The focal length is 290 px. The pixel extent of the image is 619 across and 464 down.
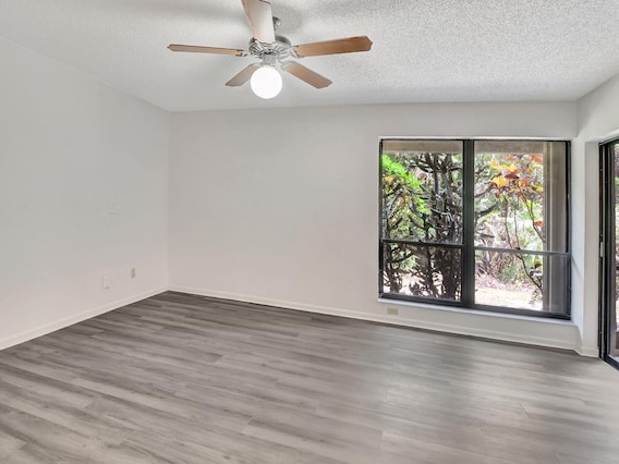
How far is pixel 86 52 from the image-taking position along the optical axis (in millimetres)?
2500

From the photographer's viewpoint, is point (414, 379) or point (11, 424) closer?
point (11, 424)

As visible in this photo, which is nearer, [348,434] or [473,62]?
[348,434]

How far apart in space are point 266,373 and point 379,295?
176 cm

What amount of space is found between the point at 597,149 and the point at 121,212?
5051 mm

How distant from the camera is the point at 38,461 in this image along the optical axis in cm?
141

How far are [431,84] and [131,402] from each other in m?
3.53

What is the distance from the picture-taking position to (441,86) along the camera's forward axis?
2.86m

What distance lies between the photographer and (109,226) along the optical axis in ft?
11.2

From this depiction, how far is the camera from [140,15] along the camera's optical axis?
1953 mm

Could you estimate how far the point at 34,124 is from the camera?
8.63 ft

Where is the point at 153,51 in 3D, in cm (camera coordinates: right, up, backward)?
(-131, 150, -242)

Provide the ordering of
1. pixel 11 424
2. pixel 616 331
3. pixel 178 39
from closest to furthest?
pixel 11 424 → pixel 178 39 → pixel 616 331

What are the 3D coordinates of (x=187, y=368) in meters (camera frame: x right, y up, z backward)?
(-0.96, -1.08, -2.30)

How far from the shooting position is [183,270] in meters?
4.23

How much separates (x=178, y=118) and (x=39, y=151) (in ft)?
6.05

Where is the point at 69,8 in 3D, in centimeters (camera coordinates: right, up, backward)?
(-159, 148, -190)

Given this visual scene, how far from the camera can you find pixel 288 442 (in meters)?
1.61

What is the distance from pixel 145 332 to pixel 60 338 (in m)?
0.73

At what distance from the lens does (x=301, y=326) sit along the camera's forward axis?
322 cm

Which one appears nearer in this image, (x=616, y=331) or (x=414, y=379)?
(x=414, y=379)

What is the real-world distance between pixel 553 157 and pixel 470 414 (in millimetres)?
2766

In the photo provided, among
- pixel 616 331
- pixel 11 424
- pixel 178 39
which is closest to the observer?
pixel 11 424
